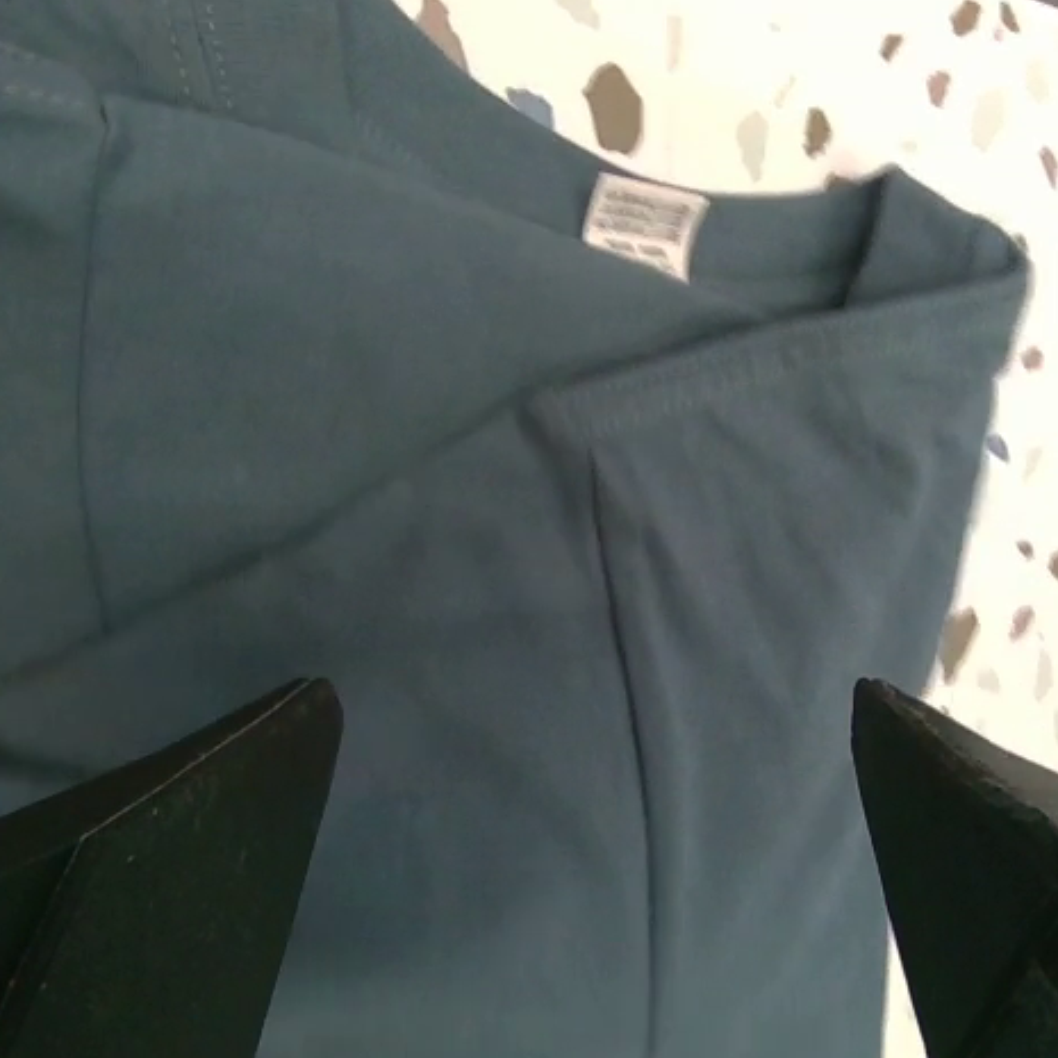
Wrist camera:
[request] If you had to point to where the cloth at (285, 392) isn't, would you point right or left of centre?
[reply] Right.
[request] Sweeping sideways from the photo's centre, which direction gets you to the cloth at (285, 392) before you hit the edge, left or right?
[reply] Left.
